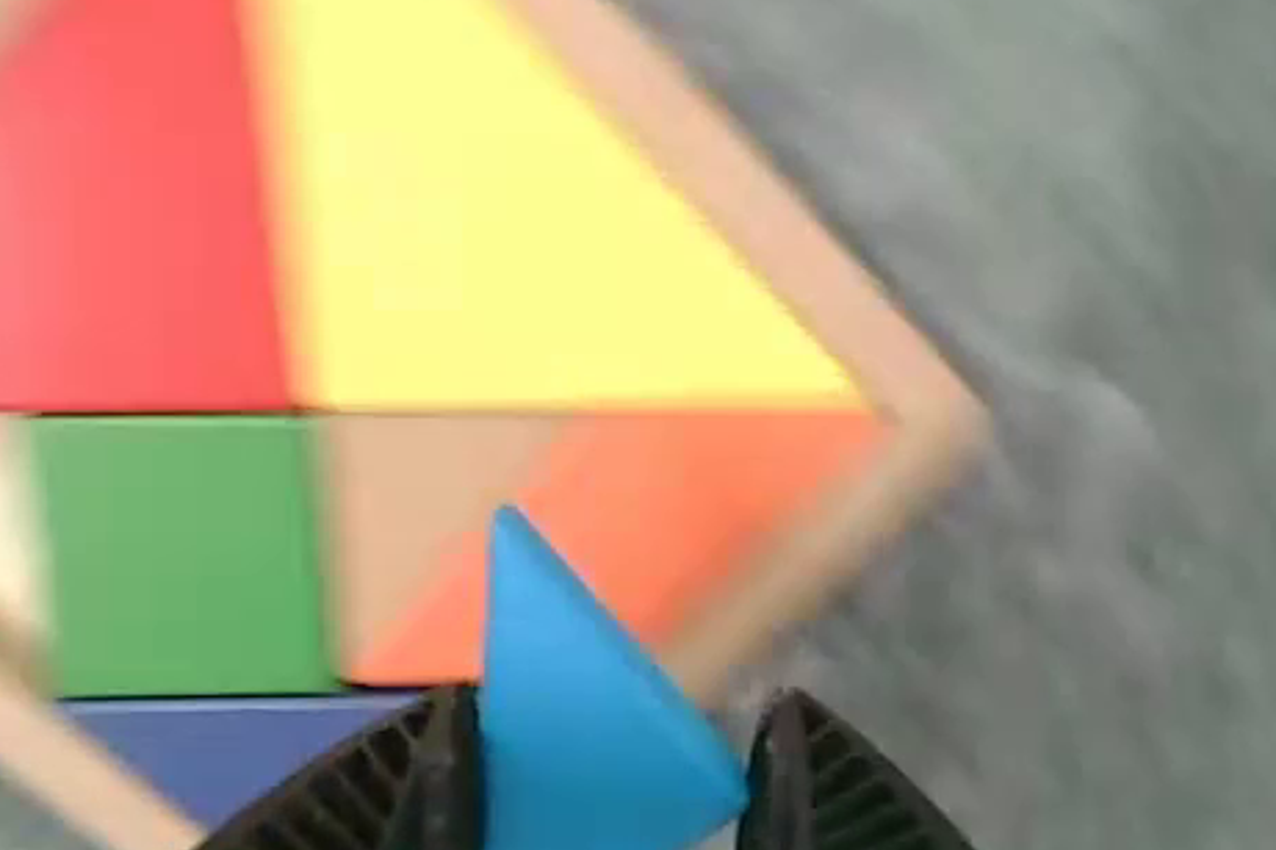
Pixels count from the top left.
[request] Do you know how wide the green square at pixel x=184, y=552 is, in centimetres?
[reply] 3.5 cm
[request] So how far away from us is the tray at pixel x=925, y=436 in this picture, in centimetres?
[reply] 16.5 cm
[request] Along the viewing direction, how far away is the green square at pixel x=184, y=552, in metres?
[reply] 0.159 m
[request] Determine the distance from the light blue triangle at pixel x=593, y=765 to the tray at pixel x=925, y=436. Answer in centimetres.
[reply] 7.1 cm
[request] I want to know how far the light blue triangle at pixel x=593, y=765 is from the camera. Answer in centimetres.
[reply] 12.3 cm
